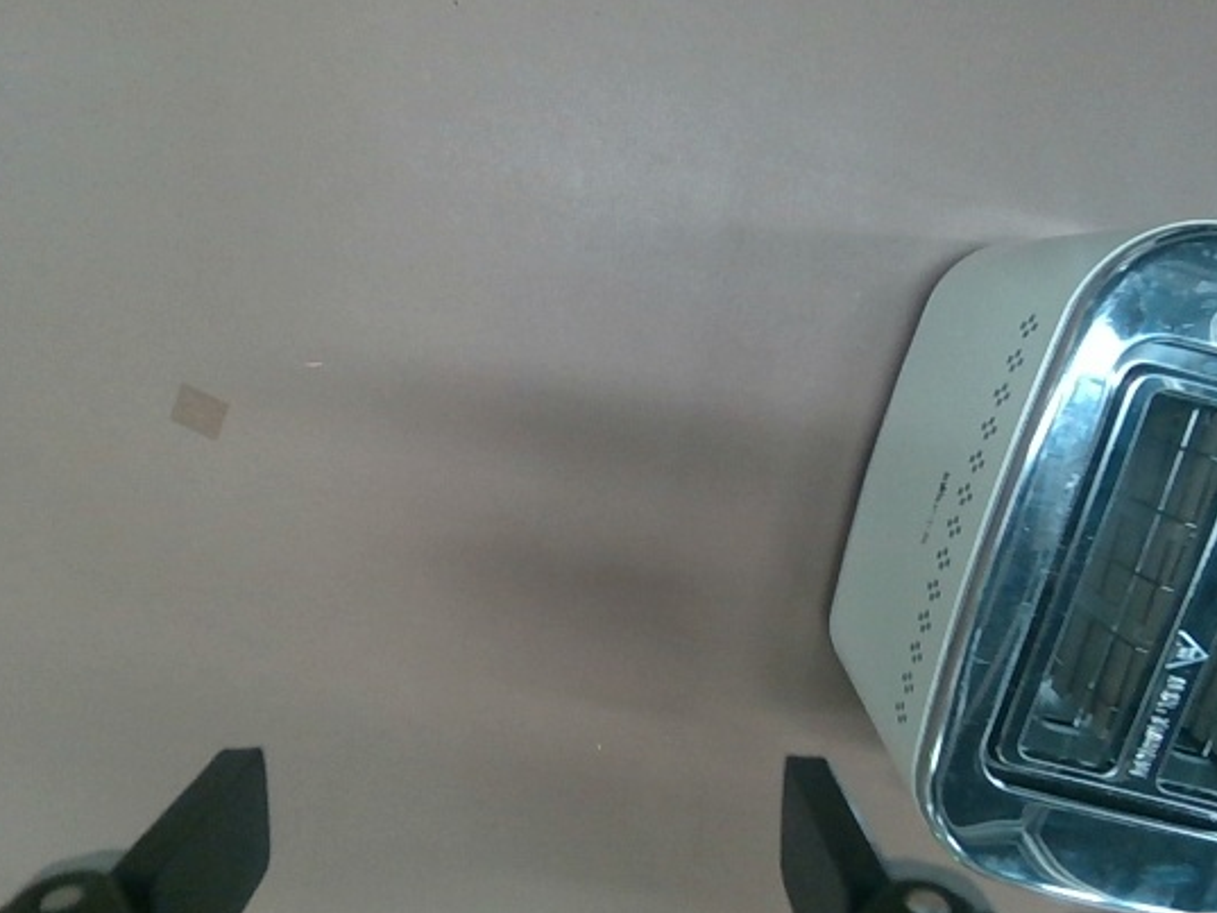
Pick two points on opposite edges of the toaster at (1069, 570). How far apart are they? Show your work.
Actual size ≈ 24.6 cm
Endpoints: (1069, 239), (1069, 898)
Size in the image = 898 − 239 = 659 px
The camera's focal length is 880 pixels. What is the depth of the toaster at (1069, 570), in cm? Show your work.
Depth = focal length × actual size ÷ size in the image = 880 × 24.6 ÷ 659 = 32.8 cm
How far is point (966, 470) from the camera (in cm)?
33.8
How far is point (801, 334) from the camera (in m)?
0.469
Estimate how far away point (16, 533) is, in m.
0.516
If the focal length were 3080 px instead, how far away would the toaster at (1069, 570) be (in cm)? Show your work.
Depth = focal length × actual size ÷ size in the image = 3080 × 24.6 ÷ 659 = 115.0 cm
